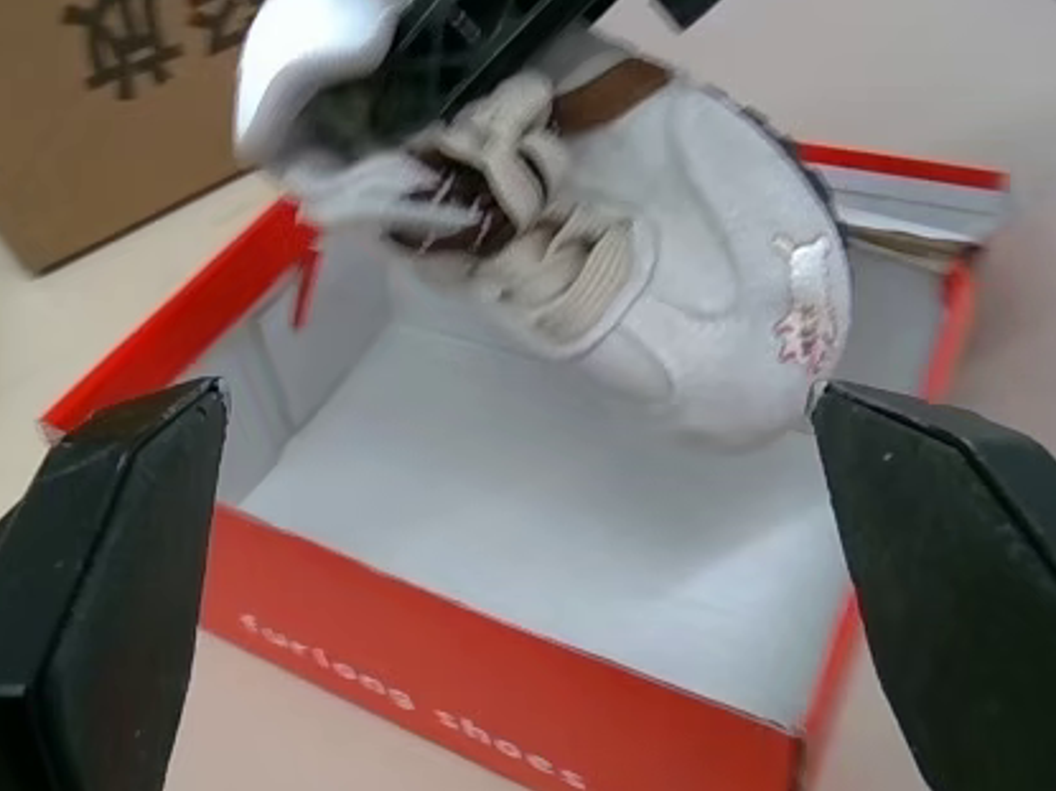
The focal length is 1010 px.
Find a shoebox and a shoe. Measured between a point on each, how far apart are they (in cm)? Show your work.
Shoebox: at (596, 604), depth ≈ 27.4 cm
Shoe: at (624, 217), depth ≈ 20.5 cm
Gap across the image ≈ 9.6 cm
Depth gap = 27.4 - 20.5 = 6.9 cm
Total distance = √(gap across the image² + depth gap²) = √(9.6² + 6.9²) = 11.8 cm
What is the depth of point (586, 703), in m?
0.20
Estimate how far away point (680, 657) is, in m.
0.26
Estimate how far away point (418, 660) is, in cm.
22.7
